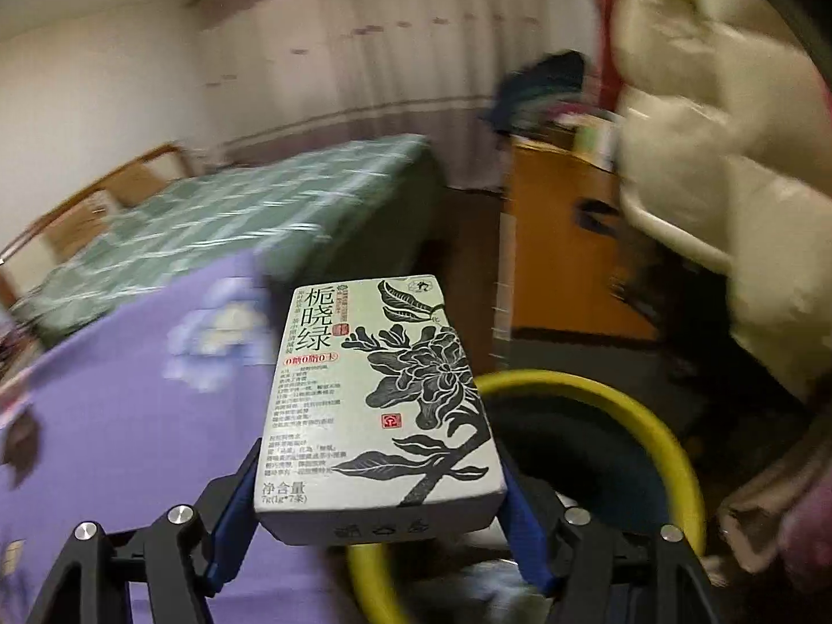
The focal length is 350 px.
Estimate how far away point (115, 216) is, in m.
1.800
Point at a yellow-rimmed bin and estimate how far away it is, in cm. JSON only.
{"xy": [662, 435], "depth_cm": 19.0}
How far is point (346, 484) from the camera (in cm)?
8.8
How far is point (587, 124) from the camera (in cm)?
100.7
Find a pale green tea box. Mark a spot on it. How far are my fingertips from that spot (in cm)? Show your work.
Where the fingertips would meet: at (380, 453), depth ≈ 12.9 cm
Pale green tea box: at (382, 395), depth ≈ 11.0 cm
Forward = object depth - fingertip depth = 11.0 - 12.9 = -1.9 cm
Right of the fingertips ≈ 0.0 cm
Down from the fingertips ≈ -2.4 cm
Total distance = sqrt(forward^2 + right^2 + down^2) = sqrt((-1.9)^2 + 0.0^2 + (-2.4)^2) = 3.1 cm
